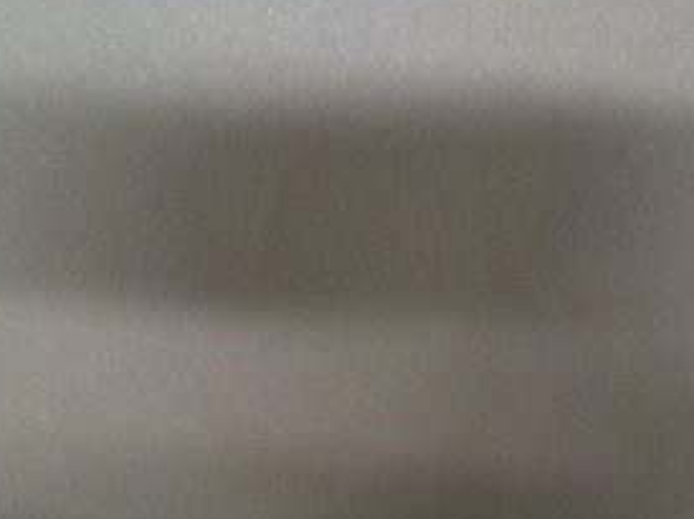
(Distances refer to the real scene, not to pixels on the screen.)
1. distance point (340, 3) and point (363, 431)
6.4cm
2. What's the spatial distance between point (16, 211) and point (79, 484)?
4.3cm
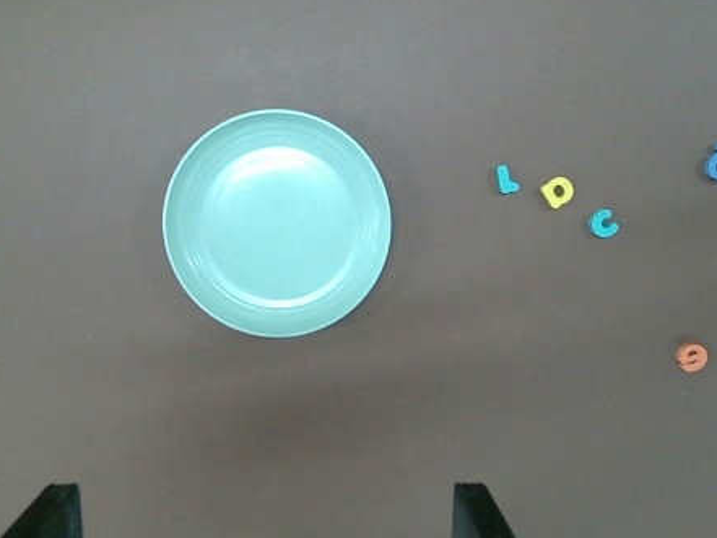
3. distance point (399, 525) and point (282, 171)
35.7cm
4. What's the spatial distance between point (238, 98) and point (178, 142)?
6.6cm
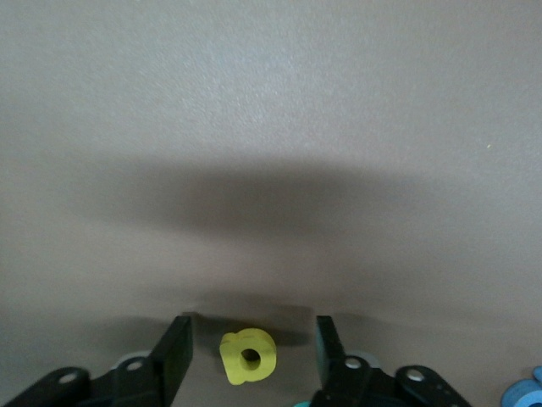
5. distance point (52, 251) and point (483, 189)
19.6cm
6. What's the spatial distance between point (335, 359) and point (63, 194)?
13.1cm
